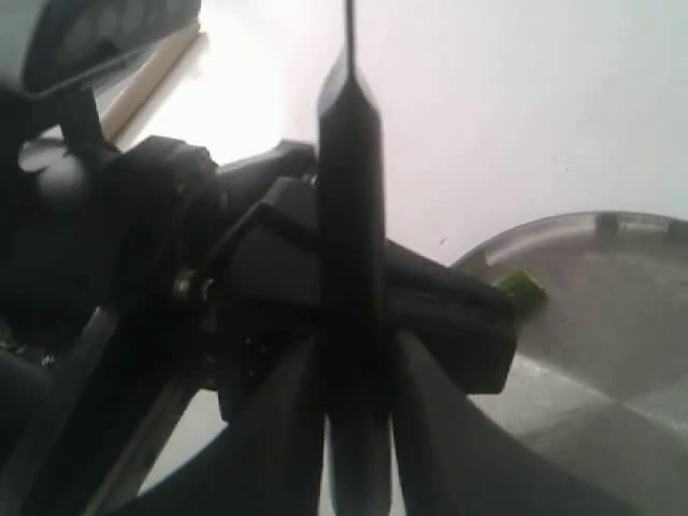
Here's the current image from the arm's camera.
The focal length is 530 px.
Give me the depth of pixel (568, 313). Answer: 34.3cm
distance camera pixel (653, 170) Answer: 40.9cm
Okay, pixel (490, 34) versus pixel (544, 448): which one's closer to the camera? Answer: Pixel (544, 448)
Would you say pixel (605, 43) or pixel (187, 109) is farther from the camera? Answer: Pixel (187, 109)
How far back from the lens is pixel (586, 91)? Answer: 48.1cm
